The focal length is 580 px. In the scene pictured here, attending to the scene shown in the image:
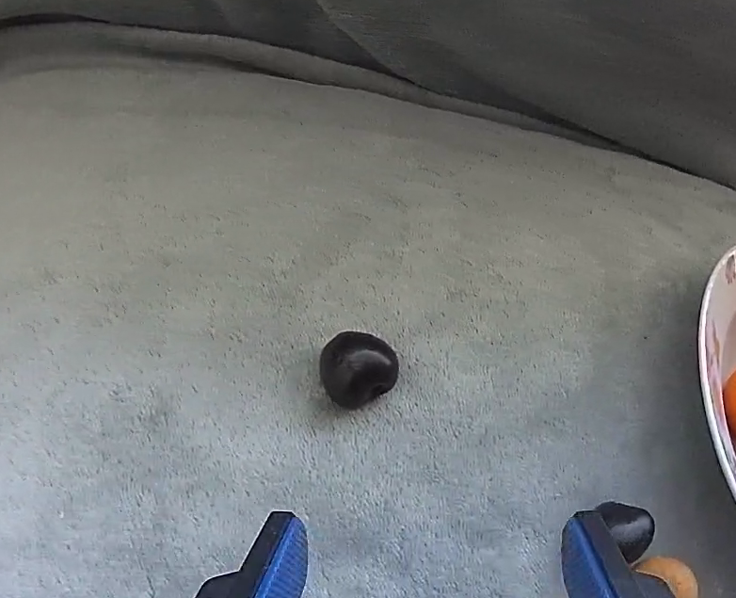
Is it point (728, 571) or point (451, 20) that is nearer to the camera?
point (728, 571)

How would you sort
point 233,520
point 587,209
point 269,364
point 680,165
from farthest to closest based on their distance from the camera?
point 680,165, point 587,209, point 269,364, point 233,520

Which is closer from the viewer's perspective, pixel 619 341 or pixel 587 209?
pixel 619 341

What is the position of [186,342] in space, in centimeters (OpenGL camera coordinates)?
(-6.0, -1.3, -18.4)

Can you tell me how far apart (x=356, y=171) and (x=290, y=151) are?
0.028 meters

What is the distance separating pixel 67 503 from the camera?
150mm

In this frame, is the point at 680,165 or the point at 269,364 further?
the point at 680,165

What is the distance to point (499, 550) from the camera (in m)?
0.169

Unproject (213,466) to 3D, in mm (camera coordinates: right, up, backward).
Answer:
(-48, -49, -166)

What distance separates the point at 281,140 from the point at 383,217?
0.055 metres

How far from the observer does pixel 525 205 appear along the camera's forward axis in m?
0.244

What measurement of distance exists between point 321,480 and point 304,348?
4.4 cm

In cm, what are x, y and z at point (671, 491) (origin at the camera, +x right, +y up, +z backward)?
(11.6, -7.2, -19.1)

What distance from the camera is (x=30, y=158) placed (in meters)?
0.205

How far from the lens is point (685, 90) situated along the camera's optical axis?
0.236 metres

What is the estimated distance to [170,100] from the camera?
232mm

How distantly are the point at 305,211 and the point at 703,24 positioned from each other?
0.183 m

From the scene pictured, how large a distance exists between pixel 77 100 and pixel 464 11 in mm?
168

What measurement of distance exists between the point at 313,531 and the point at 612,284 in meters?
0.160

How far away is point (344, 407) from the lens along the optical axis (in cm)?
18.0

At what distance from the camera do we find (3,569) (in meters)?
0.135

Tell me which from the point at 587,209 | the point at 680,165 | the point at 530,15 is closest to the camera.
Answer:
the point at 530,15

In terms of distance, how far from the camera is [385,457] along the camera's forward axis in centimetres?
17.9
